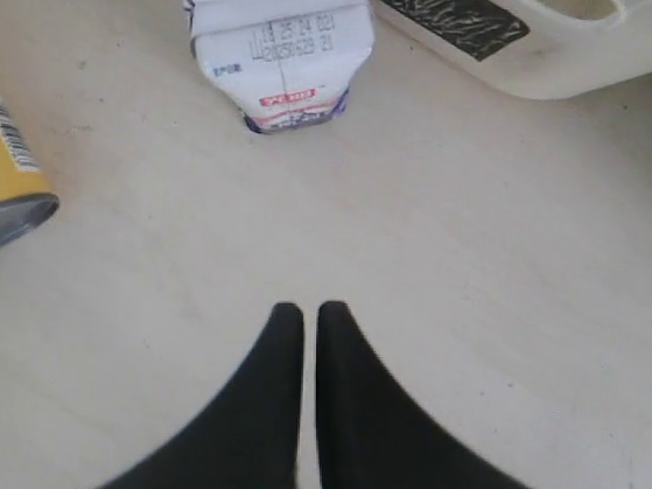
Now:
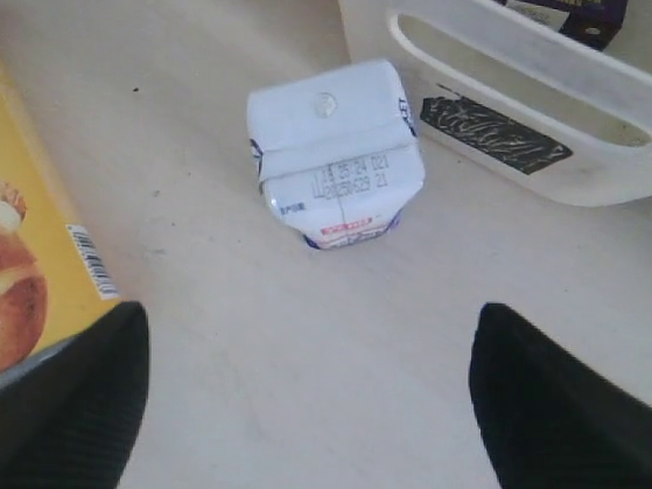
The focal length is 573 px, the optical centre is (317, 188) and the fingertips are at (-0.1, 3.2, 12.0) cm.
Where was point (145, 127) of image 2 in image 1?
out of view
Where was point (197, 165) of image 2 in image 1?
[129, 35]
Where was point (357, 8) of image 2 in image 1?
out of view
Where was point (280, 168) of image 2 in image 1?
[214, 23]
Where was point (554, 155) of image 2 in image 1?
[509, 35]
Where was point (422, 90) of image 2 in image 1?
out of view
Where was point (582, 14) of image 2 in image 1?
out of view
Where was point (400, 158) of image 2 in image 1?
[349, 19]
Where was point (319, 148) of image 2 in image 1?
[259, 2]
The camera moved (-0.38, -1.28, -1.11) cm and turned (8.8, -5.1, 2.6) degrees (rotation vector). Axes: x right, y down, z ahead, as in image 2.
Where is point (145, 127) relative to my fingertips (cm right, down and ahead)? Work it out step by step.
Match in image 1: out of view, so can't triangulate
Depth ~ 28.8 cm
Right of the camera = (x - centre x) * depth / focal length = (145 - 317) * 28.8 / 573 = -8.6 cm
Down from the camera = (y - centre y) * depth / focal length = (127 - 188) * 28.8 / 573 = -3.1 cm
Offset = (right, down, depth) - fingertips = (-8.6, -3.1, 28.8) - (-0.1, 3.2, 12.0) = (-8.5, -6.3, 16.8) cm
Would closing now pinch that exact spot? no
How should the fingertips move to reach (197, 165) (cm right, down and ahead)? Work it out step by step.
Match in image 1: (129, 35)
Lens distortion: small
With the camera's turn undone = (129, 35) rotated by (-8.8, 5.1, -2.6) degrees = (184, 136)
Parallax in y = 136 - 165 = -29 px
Pixels from centre = 136 - 188 = -52 px
Depth = (focal length * move down - pixels from centre * move ahead) / parallax = (573 * (-1.28) - (-52) * (-1.11)) / (-29) = (-733.44 - 57.72) / (-29) = -791.16 / (-29) = 27.3 cm
Right of the camera = (x - centre x) * depth / focal length = (197 - 317) * 27.3 / 573 = -5.7 cm
Down from the camera = (y - centre y) * depth / focal length = (165 - 188) * 27.3 / 573 = -1.1 cm
Offset = (right, down, depth) - fingertips = (-5.7, -1.1, 27.3) - (-0.1, 3.2, 12.0) = (-5.6, -4.3, 15.3) cm
Would closing now pinch that exact spot? no
